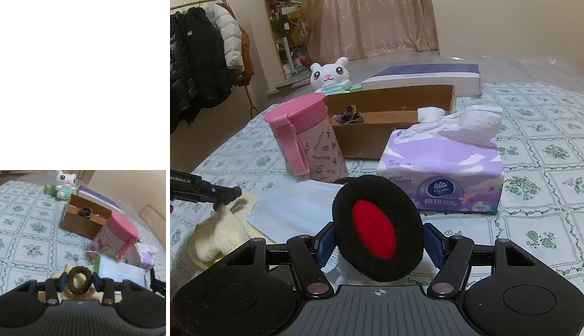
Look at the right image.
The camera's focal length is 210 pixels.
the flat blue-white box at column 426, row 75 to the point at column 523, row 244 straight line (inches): 20.5
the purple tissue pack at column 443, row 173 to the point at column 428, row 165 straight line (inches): 0.7
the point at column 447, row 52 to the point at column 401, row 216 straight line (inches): 54.8
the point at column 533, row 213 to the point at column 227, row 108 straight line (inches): 71.1
